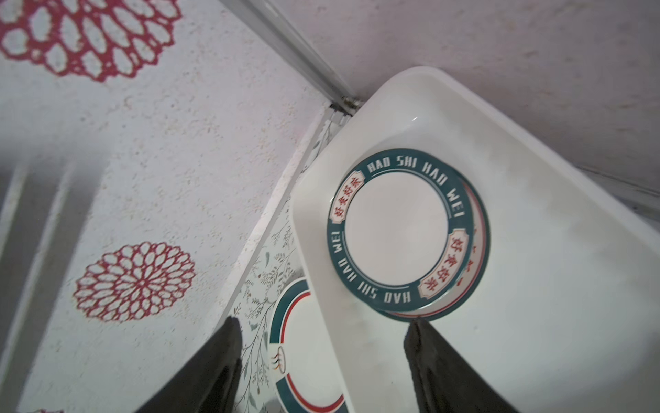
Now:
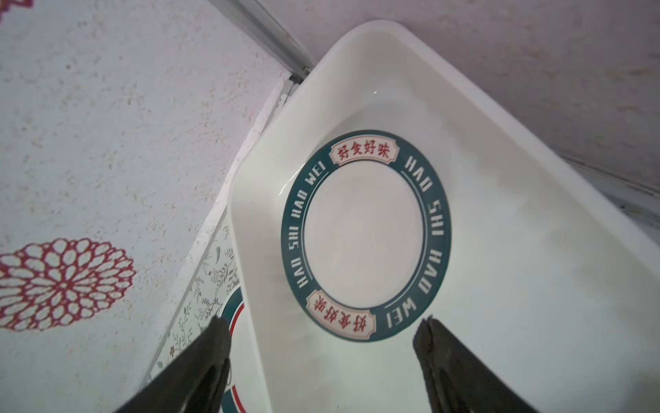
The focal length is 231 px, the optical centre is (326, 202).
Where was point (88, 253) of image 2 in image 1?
[163, 255]
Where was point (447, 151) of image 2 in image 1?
[480, 165]
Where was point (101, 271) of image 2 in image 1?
[170, 271]
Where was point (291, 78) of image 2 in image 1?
[331, 106]
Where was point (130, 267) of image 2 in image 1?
[191, 270]
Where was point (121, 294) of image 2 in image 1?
[181, 294]
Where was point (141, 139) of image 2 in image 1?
[213, 160]
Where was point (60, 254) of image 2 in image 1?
[144, 255]
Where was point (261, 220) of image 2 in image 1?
[315, 225]
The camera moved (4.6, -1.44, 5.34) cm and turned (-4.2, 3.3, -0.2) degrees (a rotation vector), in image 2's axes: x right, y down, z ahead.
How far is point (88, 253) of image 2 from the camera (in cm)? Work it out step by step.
In image 1: (163, 255)
Lens distortion: small
Corrected for the turn = (163, 255) rotated by (4.2, -3.3, 0.2) degrees = (145, 239)
Parallax in x = 145 - 88 = 57 px
Pixels from centre = 145 - 326 = -181 px
Depth = (focal length * move right - pixels from centre * move ahead) / parallax = (231 * 4.6 - (-181) * 5.34) / 57 = (1062.6 - (-966.54)) / 57 = 2029.14 / 57 = 35.6 cm
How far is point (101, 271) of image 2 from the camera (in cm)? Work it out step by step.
In image 1: (170, 271)
Lens distortion: small
Corrected for the turn = (170, 271) rotated by (4.2, -3.3, 0.2) degrees = (153, 255)
Parallax in x = 153 - 101 = 52 px
Pixels from centre = 153 - 326 = -173 px
Depth = (focal length * move right - pixels from centre * move ahead) / parallax = (231 * 4.6 - (-173) * 5.34) / 52 = (1062.6 - (-923.82)) / 52 = 1986.42 / 52 = 38.2 cm
